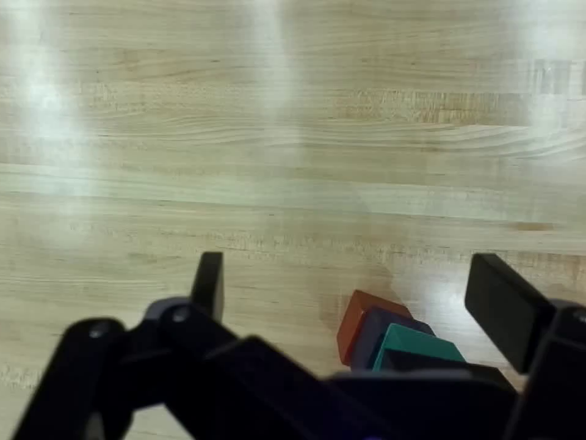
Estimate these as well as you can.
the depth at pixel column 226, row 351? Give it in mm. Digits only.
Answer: 92
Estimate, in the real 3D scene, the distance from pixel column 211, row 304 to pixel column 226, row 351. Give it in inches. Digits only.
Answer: 1.3
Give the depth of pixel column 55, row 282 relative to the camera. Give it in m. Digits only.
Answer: 0.428
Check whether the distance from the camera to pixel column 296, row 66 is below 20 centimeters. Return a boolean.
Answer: False
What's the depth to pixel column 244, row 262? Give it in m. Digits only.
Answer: 0.415
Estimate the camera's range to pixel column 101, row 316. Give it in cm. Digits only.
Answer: 43.3
